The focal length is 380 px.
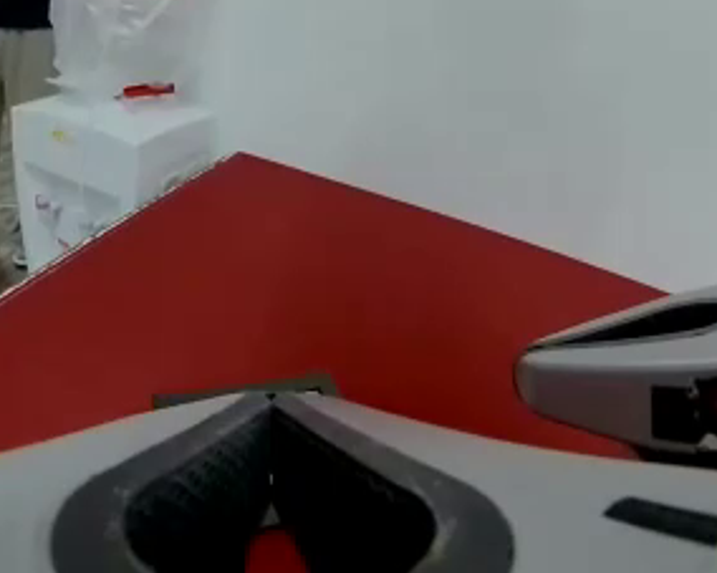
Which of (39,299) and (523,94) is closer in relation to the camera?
(39,299)

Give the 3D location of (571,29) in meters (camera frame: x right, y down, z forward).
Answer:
(0.411, -0.434, 0.574)

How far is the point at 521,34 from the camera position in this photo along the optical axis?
59.0 centimetres

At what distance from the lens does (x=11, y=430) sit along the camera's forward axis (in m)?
0.199

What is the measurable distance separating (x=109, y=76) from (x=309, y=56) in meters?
0.379

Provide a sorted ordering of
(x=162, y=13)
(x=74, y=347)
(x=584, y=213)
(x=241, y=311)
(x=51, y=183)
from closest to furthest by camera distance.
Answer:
(x=74, y=347) < (x=241, y=311) < (x=162, y=13) < (x=51, y=183) < (x=584, y=213)

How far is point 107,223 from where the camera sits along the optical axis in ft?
1.748

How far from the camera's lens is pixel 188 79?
59.6 centimetres

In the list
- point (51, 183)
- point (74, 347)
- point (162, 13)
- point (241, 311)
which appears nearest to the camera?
point (74, 347)

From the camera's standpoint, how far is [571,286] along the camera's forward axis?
0.679 meters

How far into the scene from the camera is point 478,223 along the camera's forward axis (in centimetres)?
78.3

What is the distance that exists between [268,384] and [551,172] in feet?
2.191

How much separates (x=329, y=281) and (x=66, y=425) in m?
0.328

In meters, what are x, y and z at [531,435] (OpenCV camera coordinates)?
(0.171, 0.147, 0.374)

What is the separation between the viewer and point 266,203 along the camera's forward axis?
599 millimetres

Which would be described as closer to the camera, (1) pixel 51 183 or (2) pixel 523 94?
(1) pixel 51 183

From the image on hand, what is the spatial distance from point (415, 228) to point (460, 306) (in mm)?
211

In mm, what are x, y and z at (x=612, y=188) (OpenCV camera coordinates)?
(514, -173, 713)

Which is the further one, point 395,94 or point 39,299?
point 395,94

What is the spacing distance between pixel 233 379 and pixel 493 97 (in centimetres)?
65.3

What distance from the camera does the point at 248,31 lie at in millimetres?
626

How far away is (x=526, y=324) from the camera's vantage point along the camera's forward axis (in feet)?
1.755

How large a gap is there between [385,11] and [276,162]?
37.6 centimetres
